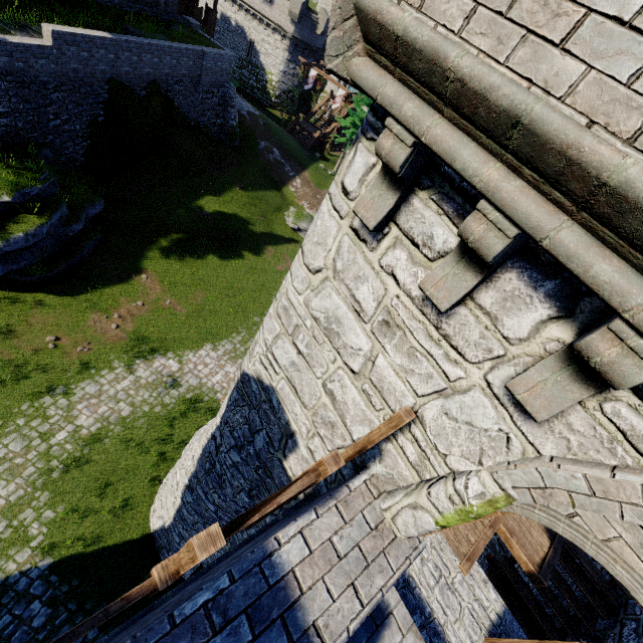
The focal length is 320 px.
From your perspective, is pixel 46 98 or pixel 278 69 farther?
pixel 278 69

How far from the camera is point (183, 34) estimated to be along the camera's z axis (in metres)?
21.8

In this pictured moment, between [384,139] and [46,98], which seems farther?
[46,98]

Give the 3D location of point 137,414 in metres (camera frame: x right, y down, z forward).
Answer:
(-7.59, 3.83, 13.23)

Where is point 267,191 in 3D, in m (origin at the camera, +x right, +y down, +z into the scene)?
(-4.70, -11.37, 28.09)

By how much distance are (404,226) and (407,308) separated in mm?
757

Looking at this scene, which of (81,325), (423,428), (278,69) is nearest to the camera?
(423,428)

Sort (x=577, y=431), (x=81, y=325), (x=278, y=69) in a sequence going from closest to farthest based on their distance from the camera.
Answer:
(x=577, y=431), (x=81, y=325), (x=278, y=69)

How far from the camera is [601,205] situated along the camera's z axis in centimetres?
158

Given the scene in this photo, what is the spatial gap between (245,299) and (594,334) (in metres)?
19.2

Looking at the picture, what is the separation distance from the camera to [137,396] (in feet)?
44.9

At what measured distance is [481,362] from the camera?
2.62 m

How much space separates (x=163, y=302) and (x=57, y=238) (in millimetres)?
5319

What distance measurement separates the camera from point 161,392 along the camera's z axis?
1420 cm

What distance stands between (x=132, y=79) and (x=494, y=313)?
24371 millimetres

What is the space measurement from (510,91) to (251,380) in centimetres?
517

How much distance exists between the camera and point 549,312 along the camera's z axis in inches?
87.0

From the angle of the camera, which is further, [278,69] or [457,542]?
[278,69]

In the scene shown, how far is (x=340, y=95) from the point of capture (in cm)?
3506

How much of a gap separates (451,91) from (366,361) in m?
2.47

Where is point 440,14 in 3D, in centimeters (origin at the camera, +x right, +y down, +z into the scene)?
(71, -184, 193)

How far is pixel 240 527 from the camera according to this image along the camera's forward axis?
1.93 m

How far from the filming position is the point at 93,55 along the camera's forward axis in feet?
52.5
